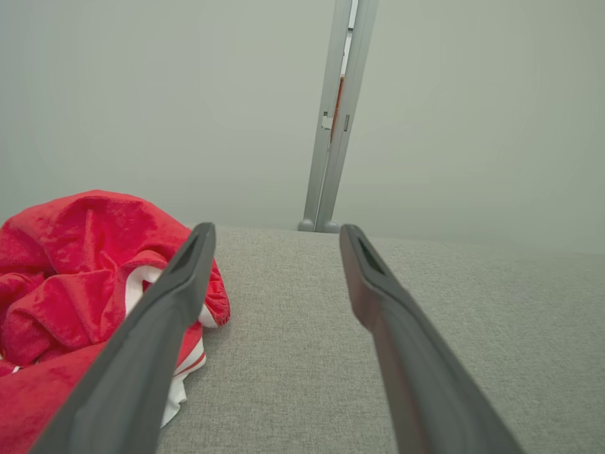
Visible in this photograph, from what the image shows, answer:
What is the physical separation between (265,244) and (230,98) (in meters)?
0.38

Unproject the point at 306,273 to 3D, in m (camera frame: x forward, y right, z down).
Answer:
(0.361, 0.005, 0.054)

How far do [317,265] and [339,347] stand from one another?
0.403ft

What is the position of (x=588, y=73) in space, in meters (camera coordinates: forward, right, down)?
(0.675, 0.606, -0.326)

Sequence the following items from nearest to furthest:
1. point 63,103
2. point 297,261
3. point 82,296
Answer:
point 82,296
point 297,261
point 63,103

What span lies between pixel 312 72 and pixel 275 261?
43.8 cm

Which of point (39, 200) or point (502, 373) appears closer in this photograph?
point (502, 373)

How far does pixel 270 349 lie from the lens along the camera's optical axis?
26.0cm

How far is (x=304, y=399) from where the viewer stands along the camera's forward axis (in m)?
0.23

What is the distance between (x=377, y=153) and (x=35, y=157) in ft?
2.59

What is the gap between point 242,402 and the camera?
21.7cm

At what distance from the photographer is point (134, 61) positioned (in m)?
0.57

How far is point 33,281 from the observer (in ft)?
0.82

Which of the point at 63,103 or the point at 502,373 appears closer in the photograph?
the point at 502,373

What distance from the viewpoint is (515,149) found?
2.437 feet

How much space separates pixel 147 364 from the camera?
0.06 metres

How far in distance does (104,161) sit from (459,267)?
0.73m

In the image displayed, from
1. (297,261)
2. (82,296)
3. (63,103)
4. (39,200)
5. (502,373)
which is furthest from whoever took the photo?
(39,200)

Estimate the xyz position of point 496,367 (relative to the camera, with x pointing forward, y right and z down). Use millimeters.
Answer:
(281, 166, 121)

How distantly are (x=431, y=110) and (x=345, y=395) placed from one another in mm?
633

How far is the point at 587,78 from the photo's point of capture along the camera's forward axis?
0.68m

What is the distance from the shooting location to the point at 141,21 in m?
0.54

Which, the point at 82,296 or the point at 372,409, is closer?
the point at 82,296
